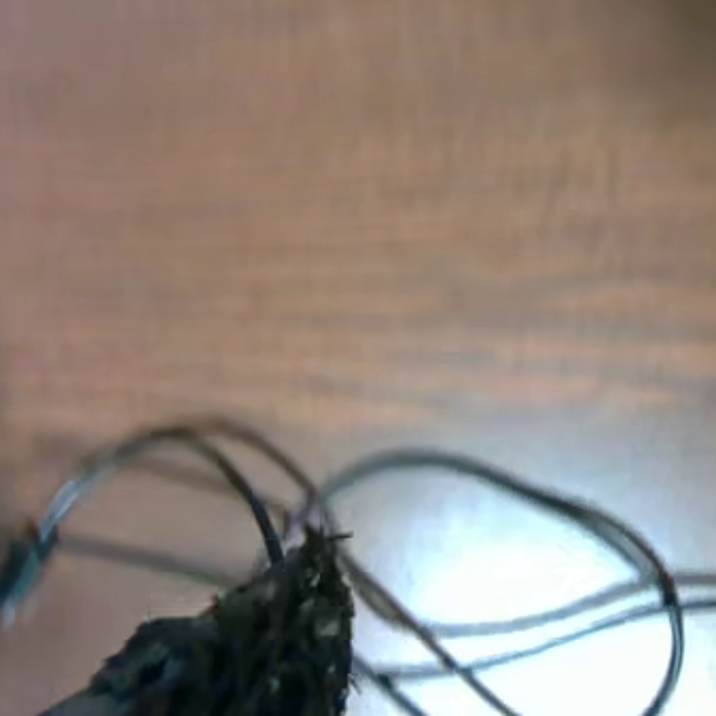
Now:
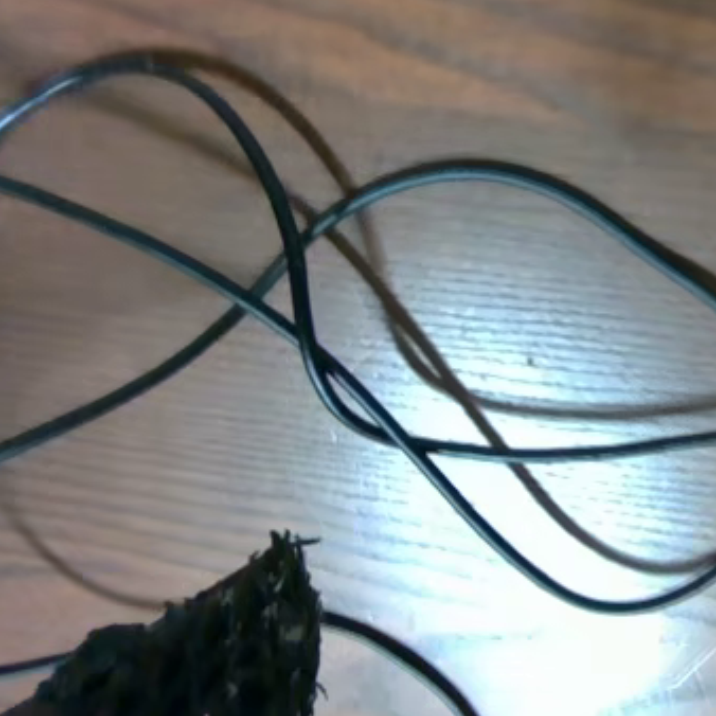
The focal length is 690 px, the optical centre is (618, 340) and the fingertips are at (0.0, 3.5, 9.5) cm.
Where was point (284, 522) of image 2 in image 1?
out of view
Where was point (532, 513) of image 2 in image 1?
out of view
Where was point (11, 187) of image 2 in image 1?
[74, 542]
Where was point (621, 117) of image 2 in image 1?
[490, 407]
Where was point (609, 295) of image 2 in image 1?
[507, 534]
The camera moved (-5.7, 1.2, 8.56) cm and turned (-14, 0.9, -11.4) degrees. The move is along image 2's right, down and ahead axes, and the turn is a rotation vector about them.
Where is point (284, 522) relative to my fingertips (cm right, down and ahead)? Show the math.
Match in image 1: out of view, so can't triangulate
Depth by eye: about 24.7 cm
Right of the camera: about -12.1 cm
Down from the camera: about 6.6 cm
Offset = (right, down, depth) - fingertips = (-12.1, 6.6, 24.7) - (0.0, 3.5, 9.5) = (-12.1, 3.1, 15.2) cm
If I closed now, would that point be between the fingertips? no
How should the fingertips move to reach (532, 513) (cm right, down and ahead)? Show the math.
Match in image 1: out of view, so can't triangulate
Depth by eye: about 24.2 cm
Right of the camera = (x - centre x) * depth / focal length = (532 - 618) * 24.2 / 690 = -3.0 cm
Down from the camera = (y - centre y) * depth / focal length = (513 - 340) * 24.2 / 690 = 6.1 cm
Offset = (right, down, depth) - fingertips = (-3.0, 6.1, 24.2) - (0.0, 3.5, 9.5) = (-3.0, 2.6, 14.7) cm
If I closed now, would that point be between the fingertips? no
